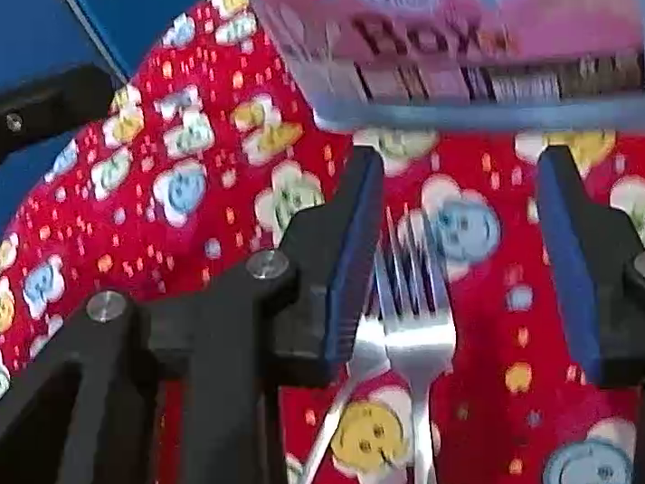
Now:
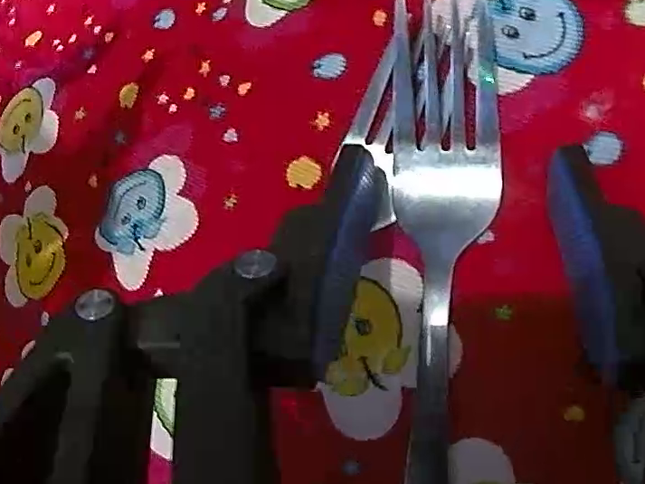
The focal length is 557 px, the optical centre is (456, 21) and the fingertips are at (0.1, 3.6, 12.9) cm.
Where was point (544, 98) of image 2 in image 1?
[478, 277]
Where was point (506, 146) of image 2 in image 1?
[456, 312]
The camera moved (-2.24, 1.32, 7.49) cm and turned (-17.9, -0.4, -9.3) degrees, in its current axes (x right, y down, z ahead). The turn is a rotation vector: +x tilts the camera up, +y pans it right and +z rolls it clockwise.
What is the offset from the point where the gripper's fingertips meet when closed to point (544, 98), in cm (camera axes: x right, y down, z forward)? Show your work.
Match in image 1: (478, 277)
Lens distortion: noticeable, but triangulation still works here
Without the rotation = (478, 277) rotated by (17.9, 0.4, 9.3) degrees = (455, 88)
Shift in x = 455 - 544 = -89 px
Pixels from centre = 455 - 456 = -1 px
Depth = (focal length * move right - pixels from centre * move ahead) / shift = (557 * (-2.24) - (-1) * 7.49) / (-89) = (-1247.68 - (-7.49)) / (-89) = -1240.19 / (-89) = 13.9 cm
Right of the camera = (x - centre x) * depth / focal length = (544 - 456) * 13.9 / 557 = 2.2 cm
Down from the camera = (y - centre y) * depth / focal length = (98 - 21) * 13.9 / 557 = 1.9 cm
From the fingertips = (right, down, depth) - fingertips = (2.2, 1.9, 13.9) - (0.1, 3.6, 12.9) = (2.1, -1.7, 1.0) cm
Between the fingers? maybe
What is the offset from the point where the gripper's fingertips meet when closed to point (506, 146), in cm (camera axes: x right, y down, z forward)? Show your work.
Match in image 1: (456, 312)
Lens distortion: too large to triangulate
Depth ≈ 12.7 cm
Right of the camera = (x - centre x) * depth / focal length = (506 - 456) * 12.7 / 557 = 1.1 cm
Down from the camera = (y - centre y) * depth / focal length = (146 - 21) * 12.7 / 557 = 2.9 cm
From the fingertips = (right, down, depth) - fingertips = (1.1, 2.9, 12.7) - (0.1, 3.6, 12.9) = (1.0, -0.7, -0.2) cm
Between the fingers? yes
